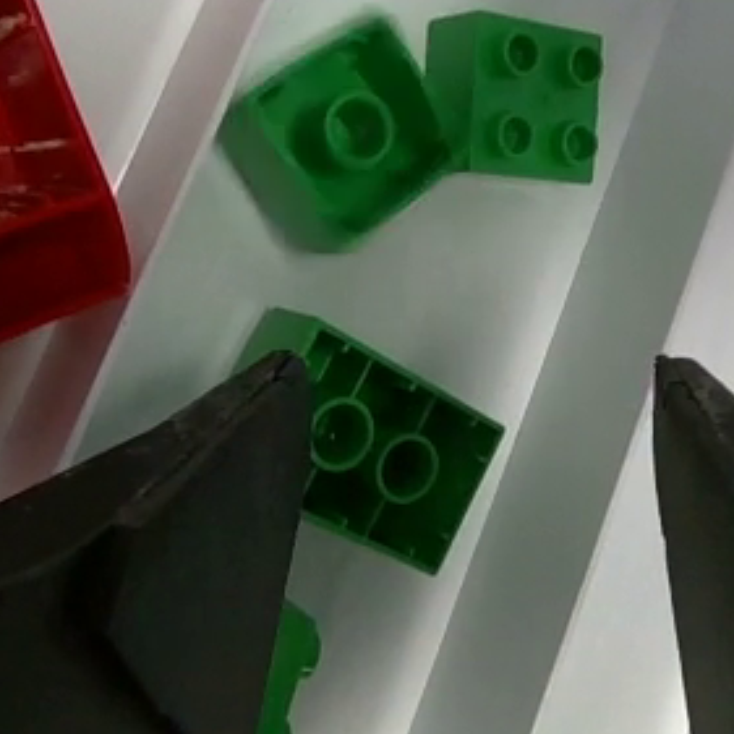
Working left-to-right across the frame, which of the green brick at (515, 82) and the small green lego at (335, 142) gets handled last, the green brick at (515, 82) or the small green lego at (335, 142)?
the green brick

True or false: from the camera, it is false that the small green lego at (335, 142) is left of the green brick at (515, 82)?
false

